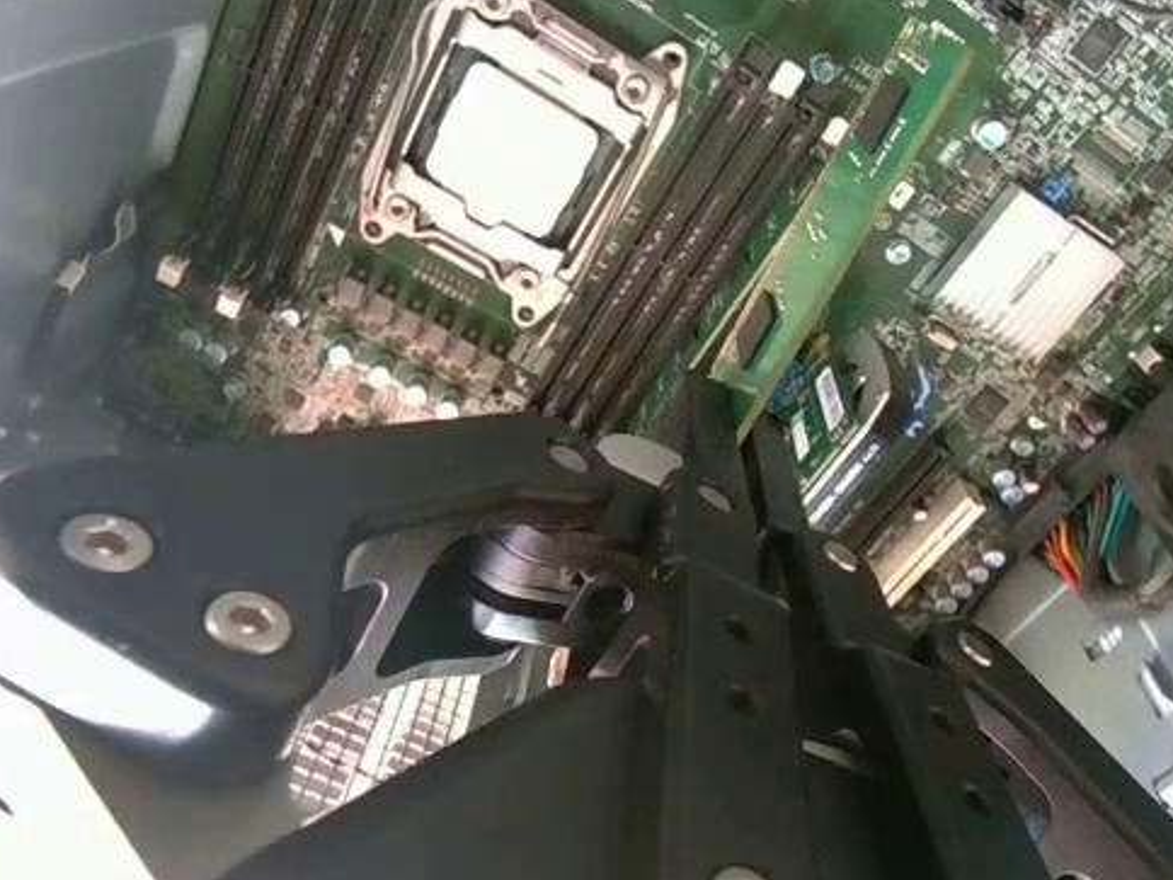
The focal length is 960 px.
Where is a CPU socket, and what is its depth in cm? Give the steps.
Location: (519, 141)
Endpoints: (433, 251), (579, 25)
Size in the image = √((579 − 433)² + (251 − 25)²) = 269 px
True size ≈ 8.3 cm
Distance = focal length × true size ÷ size in the image = 960 × 8.3 ÷ 269 = 29.6 cm
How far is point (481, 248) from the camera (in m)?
0.310
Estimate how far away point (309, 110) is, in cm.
29.0
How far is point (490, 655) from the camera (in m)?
0.112
